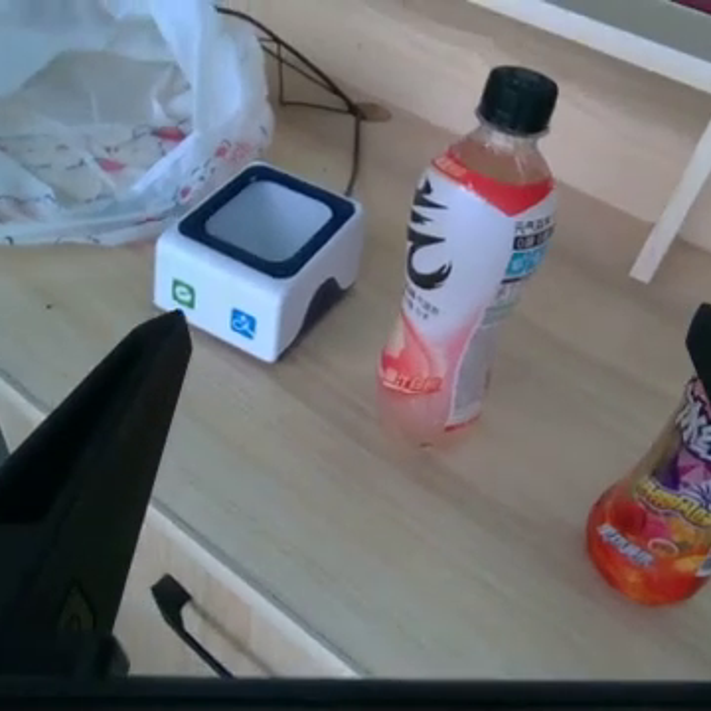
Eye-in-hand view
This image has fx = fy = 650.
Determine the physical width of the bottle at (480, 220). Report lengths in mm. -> 59 millimeters.
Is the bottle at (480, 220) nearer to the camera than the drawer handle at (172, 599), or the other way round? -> The bottle.
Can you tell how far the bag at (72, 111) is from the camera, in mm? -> 598 millimeters.
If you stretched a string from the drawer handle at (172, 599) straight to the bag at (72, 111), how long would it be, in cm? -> 45.9 centimeters.
